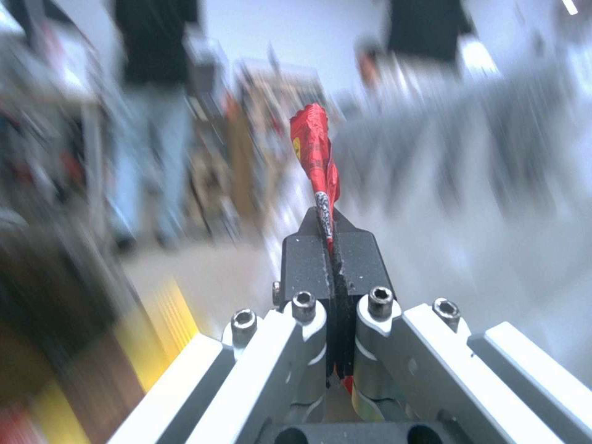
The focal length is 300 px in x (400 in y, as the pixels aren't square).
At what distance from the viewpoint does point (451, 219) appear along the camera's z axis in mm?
322

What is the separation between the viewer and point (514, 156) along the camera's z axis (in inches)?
10.90

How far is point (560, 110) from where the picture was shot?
0.255 m

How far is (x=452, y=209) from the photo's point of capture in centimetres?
32.2

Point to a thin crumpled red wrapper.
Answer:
(316, 153)

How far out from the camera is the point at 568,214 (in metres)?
0.242

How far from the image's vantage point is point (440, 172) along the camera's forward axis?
0.338 m
